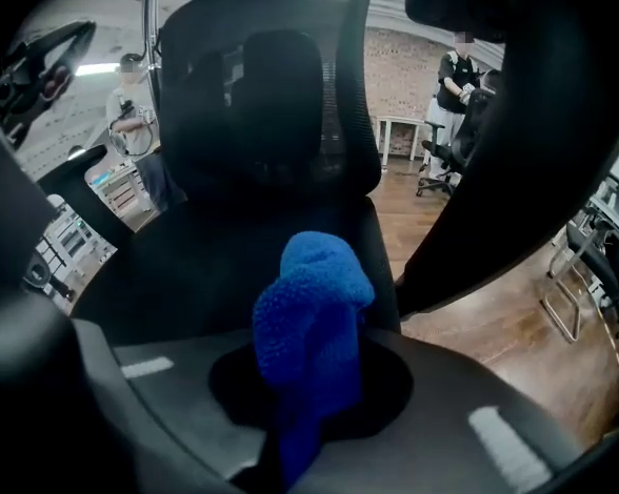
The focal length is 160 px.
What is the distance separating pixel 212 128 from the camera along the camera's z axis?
222mm

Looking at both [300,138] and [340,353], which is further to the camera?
[300,138]

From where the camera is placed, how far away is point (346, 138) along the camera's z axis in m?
0.218

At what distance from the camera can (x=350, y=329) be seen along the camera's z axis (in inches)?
2.58

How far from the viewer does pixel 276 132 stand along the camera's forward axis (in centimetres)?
22.4

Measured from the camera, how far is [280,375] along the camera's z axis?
5.9cm

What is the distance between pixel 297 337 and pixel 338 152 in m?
0.269

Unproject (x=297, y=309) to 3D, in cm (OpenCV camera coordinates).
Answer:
(-0.5, 2.5, 6.2)

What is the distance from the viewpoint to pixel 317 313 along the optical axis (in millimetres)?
64

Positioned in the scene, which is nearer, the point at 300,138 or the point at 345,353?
the point at 345,353

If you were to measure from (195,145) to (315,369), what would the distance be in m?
0.391

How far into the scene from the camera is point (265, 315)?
63 millimetres

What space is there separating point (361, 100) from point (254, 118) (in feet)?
0.559

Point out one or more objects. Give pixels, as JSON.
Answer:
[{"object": "seat", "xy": [220, 269]}]

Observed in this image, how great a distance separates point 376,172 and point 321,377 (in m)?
0.298

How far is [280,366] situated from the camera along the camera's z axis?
5.9 centimetres

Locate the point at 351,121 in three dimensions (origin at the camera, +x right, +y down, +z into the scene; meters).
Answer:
(0.062, -0.191, 0.197)

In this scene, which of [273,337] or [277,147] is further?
[277,147]
